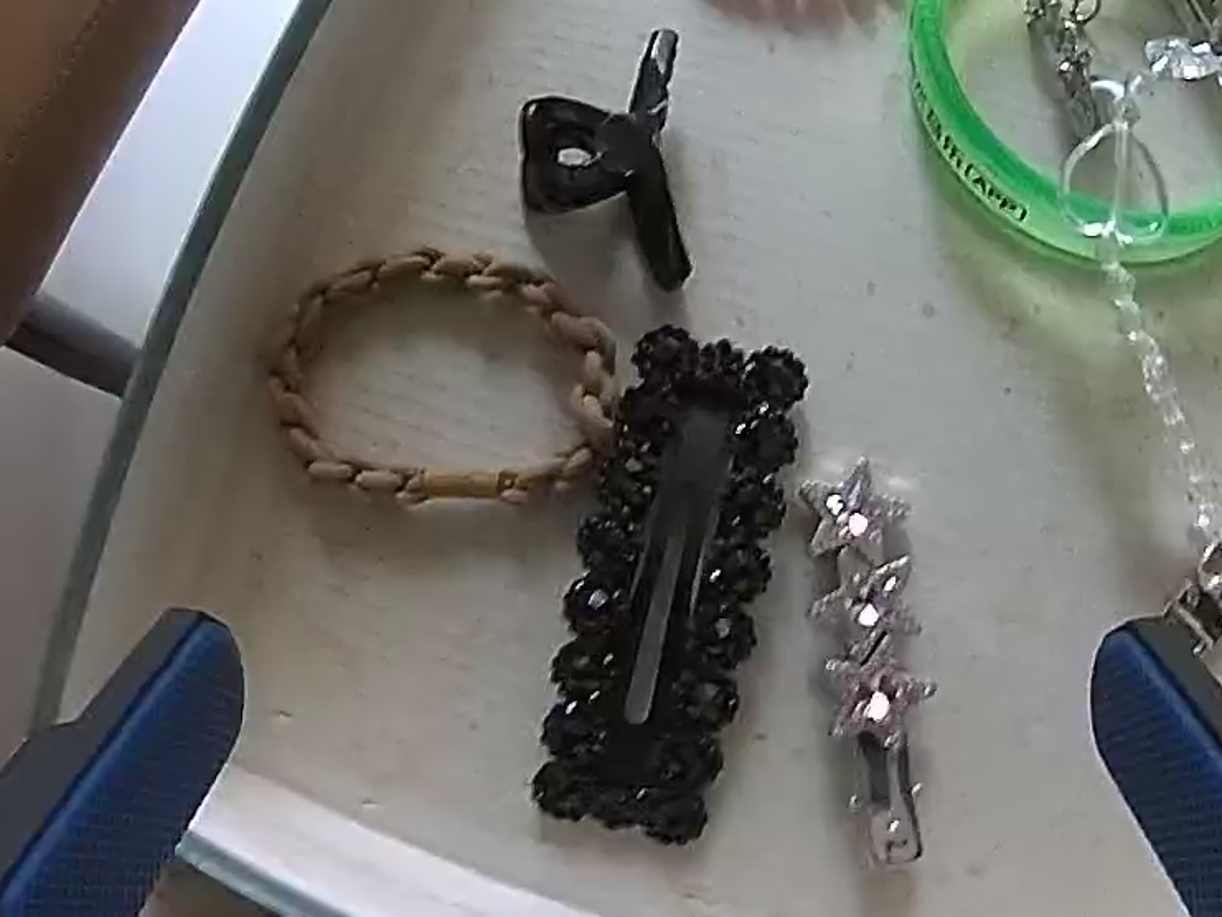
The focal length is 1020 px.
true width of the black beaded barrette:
2.6 centimeters
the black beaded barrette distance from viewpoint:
15.2 centimeters
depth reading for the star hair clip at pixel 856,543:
15.4 centimeters
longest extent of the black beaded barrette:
7.9 centimeters
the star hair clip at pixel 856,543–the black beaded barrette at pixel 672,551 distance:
2.9 centimeters
